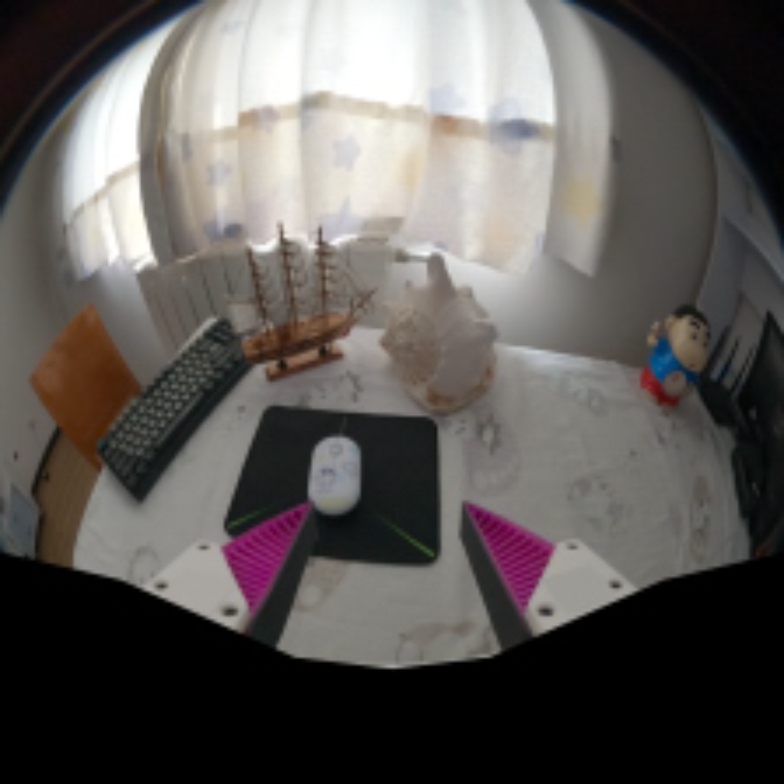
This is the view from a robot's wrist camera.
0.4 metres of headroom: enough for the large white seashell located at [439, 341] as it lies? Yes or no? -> yes
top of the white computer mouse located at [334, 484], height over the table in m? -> roughly 0.036 metres
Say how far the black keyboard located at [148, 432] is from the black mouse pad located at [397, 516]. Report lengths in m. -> roughly 0.364 metres
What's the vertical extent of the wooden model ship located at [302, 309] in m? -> roughly 0.195 metres
